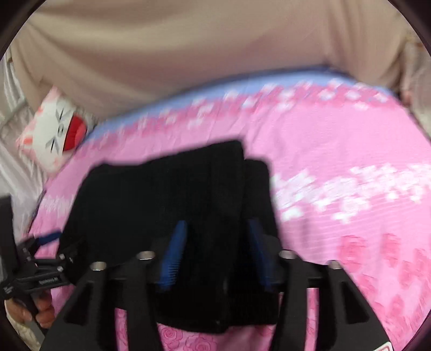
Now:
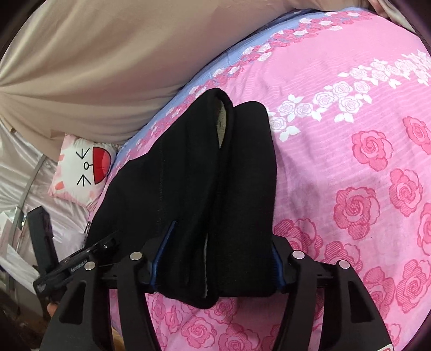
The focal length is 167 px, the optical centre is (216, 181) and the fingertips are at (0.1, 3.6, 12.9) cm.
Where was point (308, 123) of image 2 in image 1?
[312, 211]
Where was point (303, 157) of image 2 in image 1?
[298, 243]
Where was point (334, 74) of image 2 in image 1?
[349, 165]
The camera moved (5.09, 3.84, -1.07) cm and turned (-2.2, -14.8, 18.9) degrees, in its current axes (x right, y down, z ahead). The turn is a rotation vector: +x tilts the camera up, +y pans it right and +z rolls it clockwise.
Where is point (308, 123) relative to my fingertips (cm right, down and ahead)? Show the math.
In image 1: (312, 211)
Lens distortion: significant, but it mostly cancels in the depth
Corrected for the turn = (312, 211) rotated by (2.2, 14.8, -18.9) degrees = (385, 162)
Disparity in x = 385 - 308 = 77 px
Pixels from centre = 385 - 216 = 169 px
Depth = (focal length * move right - pixels from centre * move ahead) / disparity = (167 * 5.09 - 169 * (-1.07)) / 77 = (850.03 - (-180.83)) / 77 = 1030.86 / 77 = 13.4 cm
Right of the camera ~ 8.8 cm
Down from the camera ~ -5.5 cm
Offset = (right, down, depth) - fingertips = (8.8, -5.5, 13.4) - (0.1, 3.6, 12.9) = (8.7, -9.1, 0.5) cm
Between the fingers? no
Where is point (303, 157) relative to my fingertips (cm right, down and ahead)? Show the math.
In image 1: (298, 243)
Lens distortion: too large to triangulate
Depth ~ 11.8 cm
Right of the camera ~ 6.9 cm
Down from the camera ~ -1.9 cm
Offset = (right, down, depth) - fingertips = (6.9, -1.9, 11.8) - (0.1, 3.6, 12.9) = (6.8, -5.5, -1.1) cm
Between the fingers? no
